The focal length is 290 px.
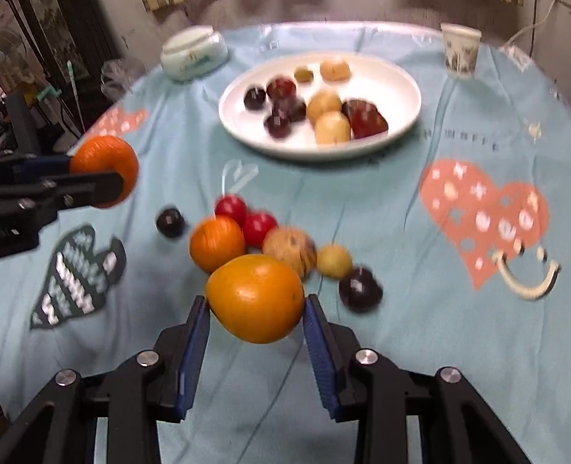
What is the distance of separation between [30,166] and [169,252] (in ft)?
0.52

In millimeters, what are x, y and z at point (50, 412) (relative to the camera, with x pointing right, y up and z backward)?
(-55, -45, -42)

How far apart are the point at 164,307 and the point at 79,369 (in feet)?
0.36

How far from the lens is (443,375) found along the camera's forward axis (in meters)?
0.06

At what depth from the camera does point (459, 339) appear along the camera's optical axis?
0.575ft

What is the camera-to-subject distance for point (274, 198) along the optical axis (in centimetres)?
27.3

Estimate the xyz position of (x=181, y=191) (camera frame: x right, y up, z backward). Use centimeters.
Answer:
(-11.5, 4.5, -30.3)

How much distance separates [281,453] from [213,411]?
0.06m

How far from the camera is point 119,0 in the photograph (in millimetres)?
955

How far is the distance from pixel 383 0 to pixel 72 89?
172.6 cm

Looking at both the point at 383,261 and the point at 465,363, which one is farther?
the point at 383,261

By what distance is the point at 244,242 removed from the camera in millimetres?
234

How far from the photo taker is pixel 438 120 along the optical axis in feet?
1.01

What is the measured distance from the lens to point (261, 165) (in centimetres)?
30.2

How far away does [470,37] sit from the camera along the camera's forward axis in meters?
0.30

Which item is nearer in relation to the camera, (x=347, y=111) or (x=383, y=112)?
(x=347, y=111)

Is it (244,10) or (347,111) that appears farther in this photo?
(244,10)

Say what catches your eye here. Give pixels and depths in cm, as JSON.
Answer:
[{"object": "smooth yellow-orange fruit", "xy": [255, 297], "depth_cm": 10.4}, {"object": "loose fruits", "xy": [253, 238], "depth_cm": 23.5}]
